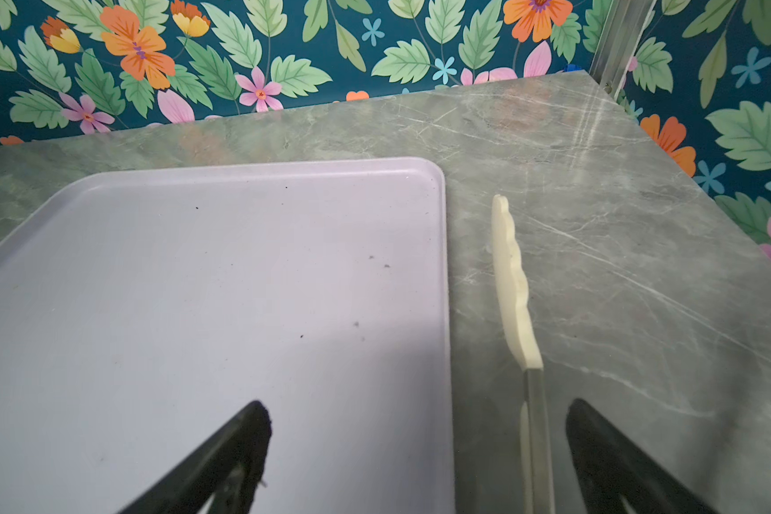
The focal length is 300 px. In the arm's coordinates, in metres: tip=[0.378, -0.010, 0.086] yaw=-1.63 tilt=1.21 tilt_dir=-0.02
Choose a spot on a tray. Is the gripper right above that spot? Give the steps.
Tray: pixel (182, 293)
Where the gripper would land: (425, 458)
Error right in the picture ≈ -0.175 m
Error up in the picture ≈ 0.099 m
Picture right, in the arm's axes = (cos(yaw), sin(yaw)) = (cos(-1.63), sin(-1.63)) = (-0.059, -0.998)
Picture up, in the arm's axes = (-sin(yaw), cos(yaw)) = (0.998, -0.059)
Move = error right × picture right + error up × picture up = -0.175 × (-0.059, -0.998) + 0.099 × (0.998, -0.059) = (0.109, 0.169) m
Target = tip + move = (0.378, -0.010) + (0.109, 0.169) = (0.487, 0.159) m
Length of the move = √(0.109² + 0.169²) = 0.201 m
Lined up (within 0.02 m)? 0.201 ≥ 0.02, so no
